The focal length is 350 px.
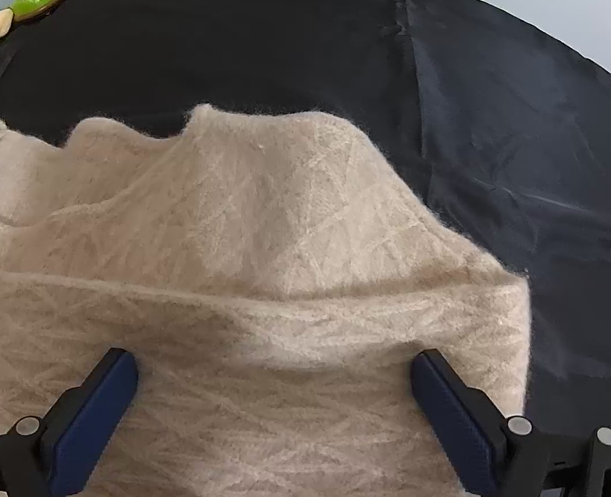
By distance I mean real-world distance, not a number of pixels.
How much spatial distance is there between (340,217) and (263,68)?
0.412ft

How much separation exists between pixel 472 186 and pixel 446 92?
2.92 inches

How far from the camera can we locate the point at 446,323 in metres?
0.118

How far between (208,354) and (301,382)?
3.2 centimetres

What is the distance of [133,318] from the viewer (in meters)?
0.110

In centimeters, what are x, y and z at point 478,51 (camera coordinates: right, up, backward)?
(14.7, 16.0, -23.5)

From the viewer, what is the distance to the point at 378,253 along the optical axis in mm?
124

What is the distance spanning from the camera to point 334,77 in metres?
0.197

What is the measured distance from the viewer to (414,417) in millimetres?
109

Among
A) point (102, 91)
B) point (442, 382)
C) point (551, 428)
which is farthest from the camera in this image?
point (102, 91)

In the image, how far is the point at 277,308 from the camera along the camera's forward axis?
0.368 ft

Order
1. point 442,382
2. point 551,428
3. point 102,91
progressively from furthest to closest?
1. point 102,91
2. point 551,428
3. point 442,382

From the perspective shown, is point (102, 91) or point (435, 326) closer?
point (435, 326)

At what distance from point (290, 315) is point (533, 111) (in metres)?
0.240

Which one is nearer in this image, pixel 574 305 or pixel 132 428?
pixel 132 428

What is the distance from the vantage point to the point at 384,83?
200mm

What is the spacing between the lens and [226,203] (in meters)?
0.131

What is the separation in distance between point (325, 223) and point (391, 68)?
0.475 ft

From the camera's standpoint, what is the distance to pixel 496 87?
0.217 meters

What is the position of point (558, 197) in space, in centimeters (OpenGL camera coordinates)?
(16.1, 3.1, -18.2)

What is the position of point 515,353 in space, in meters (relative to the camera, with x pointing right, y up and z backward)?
(0.082, -0.040, -0.115)

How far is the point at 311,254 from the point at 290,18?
0.199 m
